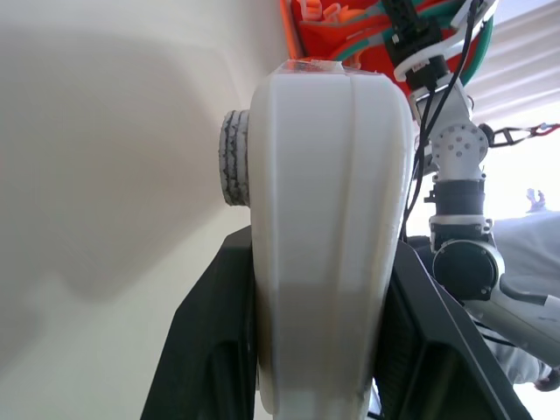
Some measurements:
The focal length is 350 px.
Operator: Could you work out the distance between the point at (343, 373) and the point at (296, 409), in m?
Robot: 0.015 m
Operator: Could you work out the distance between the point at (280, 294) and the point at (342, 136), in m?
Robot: 0.029 m
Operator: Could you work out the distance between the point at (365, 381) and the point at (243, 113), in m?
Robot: 0.059 m
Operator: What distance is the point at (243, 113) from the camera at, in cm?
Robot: 6.8 cm
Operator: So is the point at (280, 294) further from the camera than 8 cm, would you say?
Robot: no
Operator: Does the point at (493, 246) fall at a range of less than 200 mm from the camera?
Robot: no
